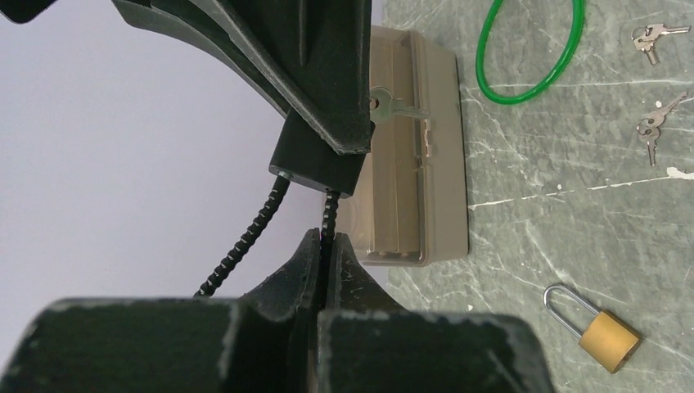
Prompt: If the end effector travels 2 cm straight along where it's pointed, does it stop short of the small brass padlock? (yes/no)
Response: yes

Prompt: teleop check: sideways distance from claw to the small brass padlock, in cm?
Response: right: 31.3 cm

